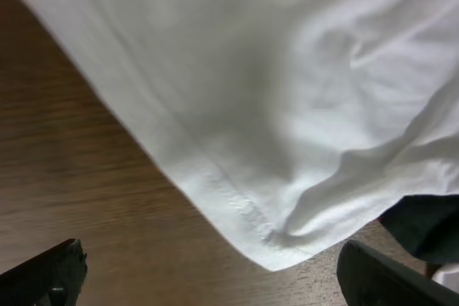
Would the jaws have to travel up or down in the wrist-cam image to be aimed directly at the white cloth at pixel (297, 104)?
up

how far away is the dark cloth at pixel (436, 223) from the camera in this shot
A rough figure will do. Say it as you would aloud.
thirteen centimetres

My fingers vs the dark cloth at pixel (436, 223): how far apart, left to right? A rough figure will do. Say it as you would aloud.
right: eleven centimetres

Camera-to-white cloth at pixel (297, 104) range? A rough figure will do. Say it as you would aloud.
twelve centimetres

